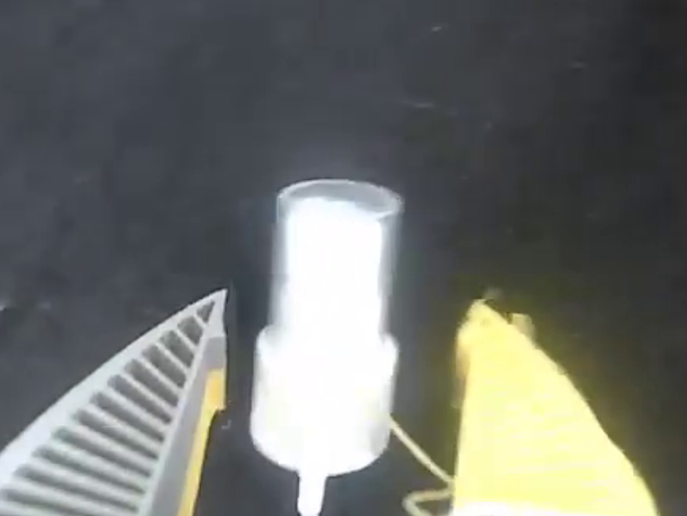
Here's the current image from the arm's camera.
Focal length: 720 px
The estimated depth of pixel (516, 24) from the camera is 10.5 centimeters.
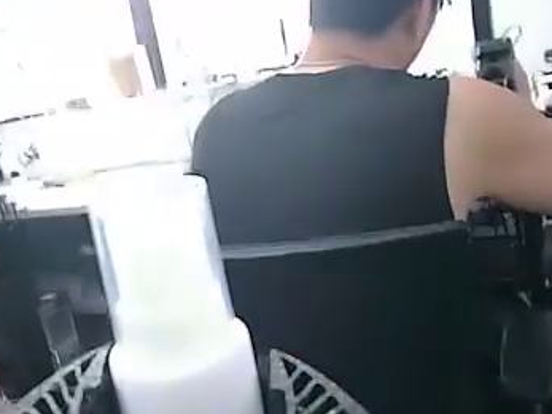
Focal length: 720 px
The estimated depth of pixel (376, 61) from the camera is 96.7 centimeters.
